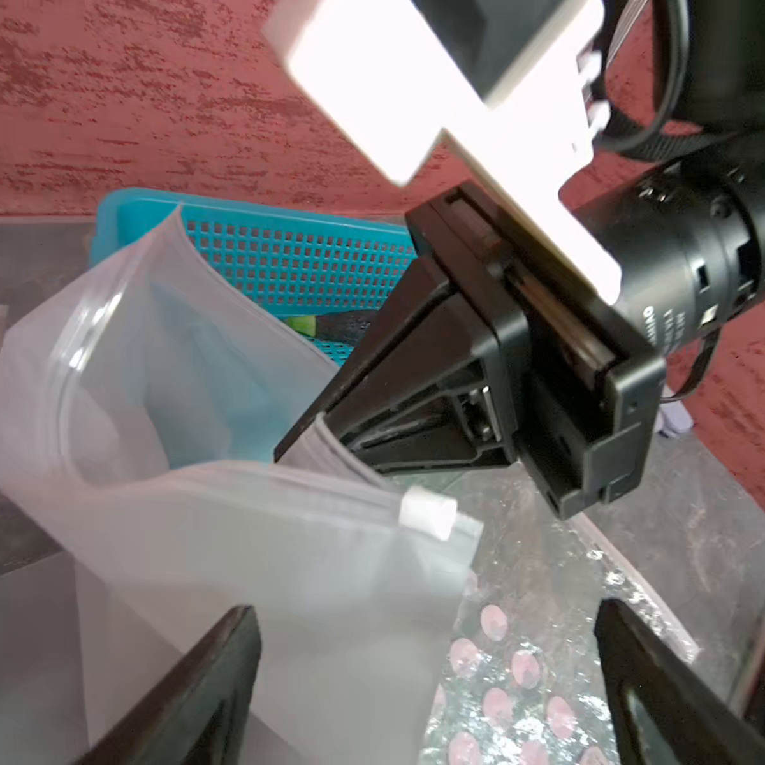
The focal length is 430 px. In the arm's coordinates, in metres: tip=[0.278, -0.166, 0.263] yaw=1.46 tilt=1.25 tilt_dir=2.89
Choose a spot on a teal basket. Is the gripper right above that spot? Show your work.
Teal basket: at (305, 261)
Spot straight below the gripper: (267, 742)
Error right in the picture ≈ -0.059 m (as if seen from straight overhead; perspective puts the point's pixel right of the landing spot)
Error up in the picture ≈ 0.360 m
Picture right, in the arm's axes = (cos(yaw), sin(yaw)) = (cos(1.46), sin(1.46)) = (0.111, 0.994)
Picture up, in the arm's axes = (-sin(yaw), cos(yaw)) = (-0.994, 0.111)
Move = error right × picture right + error up × picture up = -0.059 × (0.111, 0.994) + 0.360 × (-0.994, 0.111) = (-0.364, -0.019) m
New position = tip + move = (0.278, -0.166) + (-0.364, -0.019) = (-0.086, -0.185) m
Distance to move = √((-0.364)² + (-0.019)²) = 0.364 m
Lined up (within 0.02 m)? 0.364 ≥ 0.02, so no
